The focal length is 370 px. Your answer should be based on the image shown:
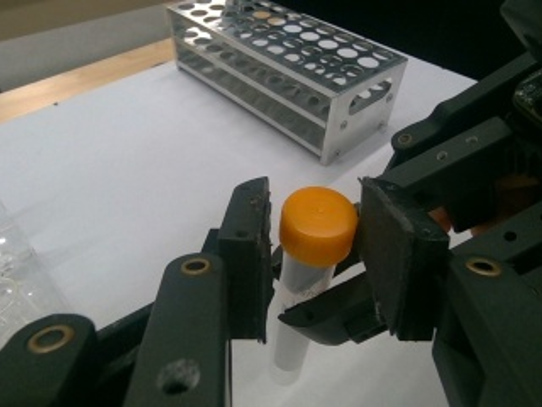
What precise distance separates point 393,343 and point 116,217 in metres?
0.219

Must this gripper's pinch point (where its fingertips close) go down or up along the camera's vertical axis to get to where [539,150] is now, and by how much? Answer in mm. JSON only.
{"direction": "up", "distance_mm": 18}

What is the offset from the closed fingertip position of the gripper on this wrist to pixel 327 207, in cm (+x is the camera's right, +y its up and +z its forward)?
(0.4, 0.1, -1.0)

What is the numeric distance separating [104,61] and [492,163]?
516 mm

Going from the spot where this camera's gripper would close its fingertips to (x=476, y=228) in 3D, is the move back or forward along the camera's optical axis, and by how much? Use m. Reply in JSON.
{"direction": "forward", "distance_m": 0.032}

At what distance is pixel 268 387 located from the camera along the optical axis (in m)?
0.205

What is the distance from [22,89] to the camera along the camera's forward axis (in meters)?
0.449

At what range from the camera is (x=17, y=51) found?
75.47 inches

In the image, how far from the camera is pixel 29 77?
5.732ft

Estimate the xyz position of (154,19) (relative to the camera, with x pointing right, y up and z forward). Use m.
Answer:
(-0.718, 1.140, 2.280)

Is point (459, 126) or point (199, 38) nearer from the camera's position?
point (459, 126)

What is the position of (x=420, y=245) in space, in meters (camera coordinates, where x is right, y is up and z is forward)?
(0.029, -0.008, 0.071)

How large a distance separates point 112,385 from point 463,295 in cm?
6.2

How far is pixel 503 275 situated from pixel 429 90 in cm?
42.2

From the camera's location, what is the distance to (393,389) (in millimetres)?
206

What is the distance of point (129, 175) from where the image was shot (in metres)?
0.320

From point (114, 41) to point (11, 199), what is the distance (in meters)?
2.071

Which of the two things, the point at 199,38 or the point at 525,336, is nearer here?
the point at 525,336

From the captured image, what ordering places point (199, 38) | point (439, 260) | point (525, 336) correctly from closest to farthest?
point (525, 336), point (439, 260), point (199, 38)

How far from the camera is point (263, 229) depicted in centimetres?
8.5

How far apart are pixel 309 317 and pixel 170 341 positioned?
68mm

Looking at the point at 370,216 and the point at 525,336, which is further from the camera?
the point at 370,216

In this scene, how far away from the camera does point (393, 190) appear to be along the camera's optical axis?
0.302 feet

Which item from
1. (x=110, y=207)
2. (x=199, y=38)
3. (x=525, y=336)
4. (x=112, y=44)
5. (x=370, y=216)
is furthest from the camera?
(x=112, y=44)

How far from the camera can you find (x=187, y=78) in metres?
0.435

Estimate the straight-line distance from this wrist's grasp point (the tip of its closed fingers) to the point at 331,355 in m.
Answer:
0.141

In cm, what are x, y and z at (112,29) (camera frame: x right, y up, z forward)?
(-92.2, 101.3, 214.7)
